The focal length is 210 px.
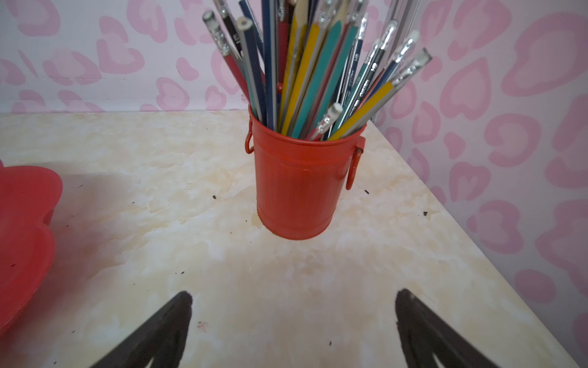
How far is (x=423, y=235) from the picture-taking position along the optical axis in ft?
0.768

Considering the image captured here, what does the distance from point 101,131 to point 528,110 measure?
1.834ft

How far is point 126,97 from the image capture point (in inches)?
14.74

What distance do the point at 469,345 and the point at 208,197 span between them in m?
0.240

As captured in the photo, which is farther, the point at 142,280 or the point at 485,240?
the point at 485,240

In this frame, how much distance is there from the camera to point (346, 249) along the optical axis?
8.44 inches

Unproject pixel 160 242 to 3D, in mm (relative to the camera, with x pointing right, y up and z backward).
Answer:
(-129, -53, -201)

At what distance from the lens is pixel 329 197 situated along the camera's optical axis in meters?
0.186

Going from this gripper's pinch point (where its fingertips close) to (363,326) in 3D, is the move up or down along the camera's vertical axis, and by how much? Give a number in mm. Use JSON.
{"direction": "down", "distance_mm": 58}

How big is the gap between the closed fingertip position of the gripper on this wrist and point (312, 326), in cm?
9.2

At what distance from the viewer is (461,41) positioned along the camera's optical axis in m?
0.289

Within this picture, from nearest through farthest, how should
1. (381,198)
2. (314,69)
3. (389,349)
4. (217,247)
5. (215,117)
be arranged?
(314,69), (389,349), (217,247), (381,198), (215,117)

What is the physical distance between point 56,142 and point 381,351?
0.453 m

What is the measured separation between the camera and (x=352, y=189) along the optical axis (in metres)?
0.276

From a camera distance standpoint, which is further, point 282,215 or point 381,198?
point 381,198

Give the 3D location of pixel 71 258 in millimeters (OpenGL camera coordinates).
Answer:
(-197, -61, -183)

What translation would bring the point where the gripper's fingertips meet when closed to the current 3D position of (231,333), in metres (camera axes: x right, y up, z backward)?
(-0.046, -0.056, -0.063)

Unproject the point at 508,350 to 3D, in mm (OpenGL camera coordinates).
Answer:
(175, -125, -165)

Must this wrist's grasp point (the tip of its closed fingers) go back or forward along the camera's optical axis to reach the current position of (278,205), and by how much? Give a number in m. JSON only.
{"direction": "forward", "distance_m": 0.093}

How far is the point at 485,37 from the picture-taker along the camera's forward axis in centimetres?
26.1

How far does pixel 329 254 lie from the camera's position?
0.209 meters

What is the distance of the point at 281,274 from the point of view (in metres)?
0.191

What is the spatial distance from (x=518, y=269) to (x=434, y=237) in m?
0.120

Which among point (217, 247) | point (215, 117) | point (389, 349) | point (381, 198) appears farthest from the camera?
point (215, 117)

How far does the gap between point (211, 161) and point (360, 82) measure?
0.213 metres

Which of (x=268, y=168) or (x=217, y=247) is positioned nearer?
(x=268, y=168)

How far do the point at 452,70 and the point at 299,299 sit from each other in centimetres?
36.4
